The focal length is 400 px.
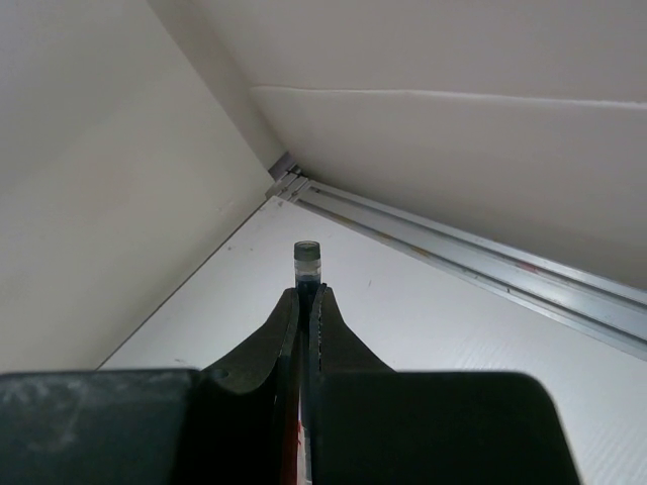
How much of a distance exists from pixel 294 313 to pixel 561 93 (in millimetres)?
254

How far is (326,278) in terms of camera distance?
472mm

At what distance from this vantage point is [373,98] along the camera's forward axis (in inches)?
15.99

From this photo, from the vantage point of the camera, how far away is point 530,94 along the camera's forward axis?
0.918 feet

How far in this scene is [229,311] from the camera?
511 mm

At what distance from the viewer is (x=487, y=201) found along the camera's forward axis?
15.73 inches

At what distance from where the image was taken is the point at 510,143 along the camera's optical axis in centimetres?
32.6

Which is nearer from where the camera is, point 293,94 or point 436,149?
point 436,149

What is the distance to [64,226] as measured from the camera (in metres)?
0.491

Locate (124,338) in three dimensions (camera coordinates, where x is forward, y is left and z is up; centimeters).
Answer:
(58.5, 29.6, -13.8)

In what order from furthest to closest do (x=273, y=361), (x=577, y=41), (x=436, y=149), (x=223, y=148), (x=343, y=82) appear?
1. (x=223, y=148)
2. (x=343, y=82)
3. (x=436, y=149)
4. (x=577, y=41)
5. (x=273, y=361)

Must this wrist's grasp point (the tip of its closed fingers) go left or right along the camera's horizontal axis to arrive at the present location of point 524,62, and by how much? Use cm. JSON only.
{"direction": "right", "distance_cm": 13.9}

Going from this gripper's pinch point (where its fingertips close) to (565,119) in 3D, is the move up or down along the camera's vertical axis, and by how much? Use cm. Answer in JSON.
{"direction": "up", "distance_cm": 10.7}

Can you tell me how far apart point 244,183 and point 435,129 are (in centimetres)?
34.2

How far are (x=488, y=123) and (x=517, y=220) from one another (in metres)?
0.112

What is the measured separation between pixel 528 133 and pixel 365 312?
0.729 ft

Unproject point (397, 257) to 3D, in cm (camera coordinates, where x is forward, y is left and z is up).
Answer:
(44.3, -8.0, -1.3)

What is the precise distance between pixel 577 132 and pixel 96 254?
1.797 ft

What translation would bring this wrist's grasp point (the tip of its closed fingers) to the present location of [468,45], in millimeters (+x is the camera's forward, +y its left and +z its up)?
(137, -109, 163)

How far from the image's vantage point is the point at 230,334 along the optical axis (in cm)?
48.2

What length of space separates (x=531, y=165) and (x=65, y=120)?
49.4cm

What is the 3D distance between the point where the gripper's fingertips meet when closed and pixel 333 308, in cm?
3.0

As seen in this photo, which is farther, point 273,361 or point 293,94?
point 293,94

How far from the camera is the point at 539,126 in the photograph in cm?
29.5

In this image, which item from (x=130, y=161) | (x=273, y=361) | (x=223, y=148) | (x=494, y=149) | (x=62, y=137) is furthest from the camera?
(x=223, y=148)

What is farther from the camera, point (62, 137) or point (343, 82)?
point (62, 137)

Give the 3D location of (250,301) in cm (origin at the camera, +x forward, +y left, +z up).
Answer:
(50.7, 9.5, -7.1)
